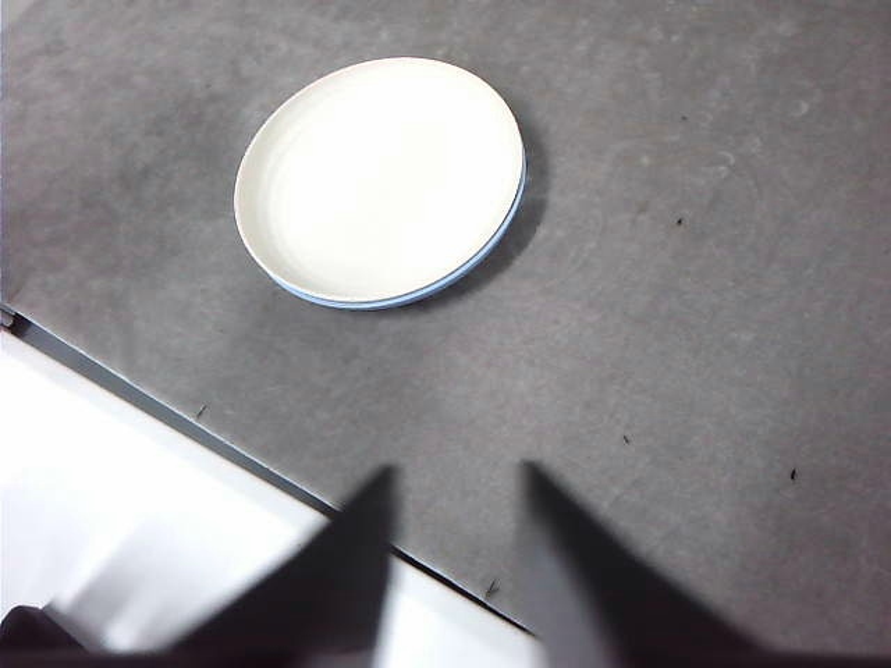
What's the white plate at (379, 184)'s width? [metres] Close to 0.20 metres.
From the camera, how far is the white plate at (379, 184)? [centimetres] Close to 46 centimetres.
